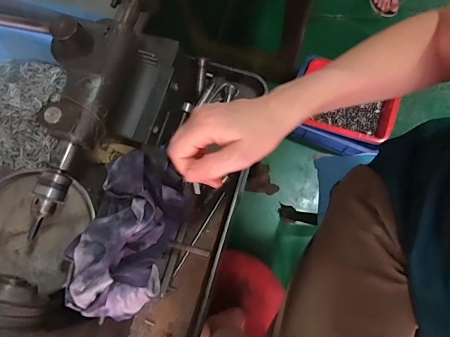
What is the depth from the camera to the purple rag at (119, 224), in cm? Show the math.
Edge pixels: (165, 167), (89, 317)
True size across the view ~ 17.6 cm
Apparent size = sqrt((165 - 89)**2 + (317 - 167)**2) = 168 px
Focal length ~ 370 px
Distance = focal length * true size / apparent size = 370 * 17.6 / 168 = 38.8 cm
